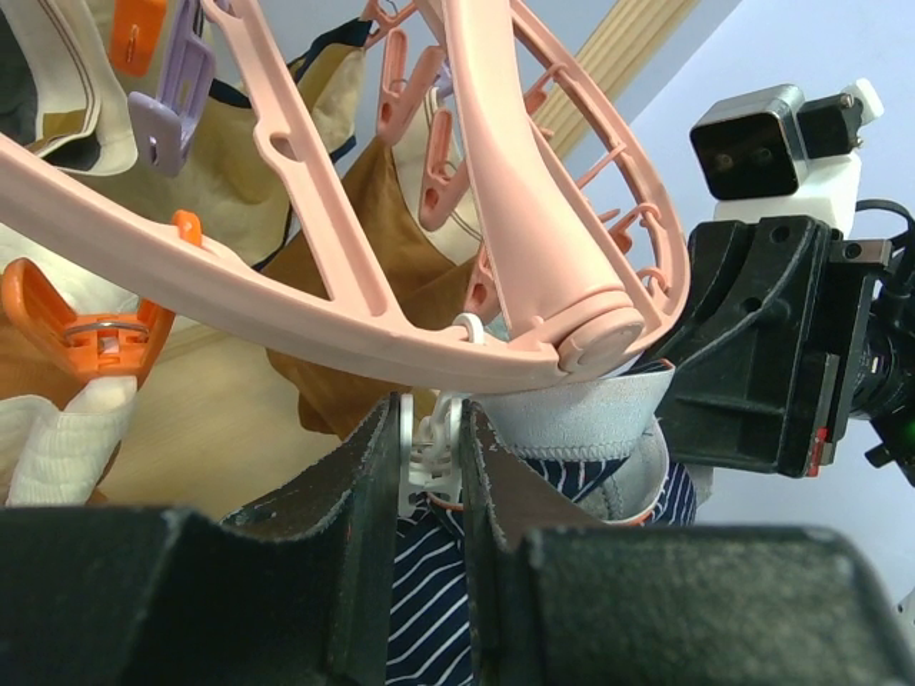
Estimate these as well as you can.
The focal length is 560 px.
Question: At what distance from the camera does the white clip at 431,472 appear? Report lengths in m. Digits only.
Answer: 0.150

